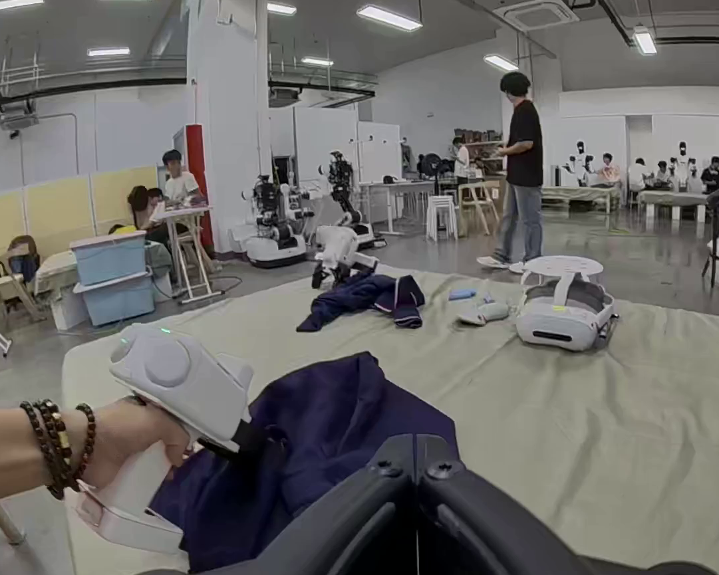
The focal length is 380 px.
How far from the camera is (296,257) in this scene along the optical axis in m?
3.867

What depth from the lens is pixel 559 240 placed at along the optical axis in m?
4.015

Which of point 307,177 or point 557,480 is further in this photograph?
point 307,177

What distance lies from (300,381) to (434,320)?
43.7 centimetres

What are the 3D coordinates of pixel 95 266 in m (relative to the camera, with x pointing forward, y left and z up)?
(2.426, 1.993, 0.138)

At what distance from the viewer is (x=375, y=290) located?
3.121ft

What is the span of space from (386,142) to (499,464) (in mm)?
5861

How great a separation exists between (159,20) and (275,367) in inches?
261.35

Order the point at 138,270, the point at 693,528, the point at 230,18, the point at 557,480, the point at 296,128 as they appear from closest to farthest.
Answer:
the point at 693,528, the point at 557,480, the point at 138,270, the point at 230,18, the point at 296,128

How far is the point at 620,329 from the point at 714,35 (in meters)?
8.310

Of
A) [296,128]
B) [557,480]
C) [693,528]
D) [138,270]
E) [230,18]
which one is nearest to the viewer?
[693,528]

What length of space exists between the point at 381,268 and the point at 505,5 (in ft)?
17.239

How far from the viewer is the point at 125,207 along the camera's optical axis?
173.18 inches

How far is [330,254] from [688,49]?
8.259 m

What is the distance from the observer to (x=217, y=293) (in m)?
3.041

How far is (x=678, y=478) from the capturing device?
11.09 inches

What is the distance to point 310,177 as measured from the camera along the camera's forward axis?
4808 mm

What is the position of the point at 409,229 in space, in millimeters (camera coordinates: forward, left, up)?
(5470, -723, 860)

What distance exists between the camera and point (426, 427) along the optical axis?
1.463 ft

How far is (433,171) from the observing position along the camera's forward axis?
531.4cm

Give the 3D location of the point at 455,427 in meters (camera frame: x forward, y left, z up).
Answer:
(0.459, -0.120, -0.183)

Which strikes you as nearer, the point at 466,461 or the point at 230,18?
the point at 466,461
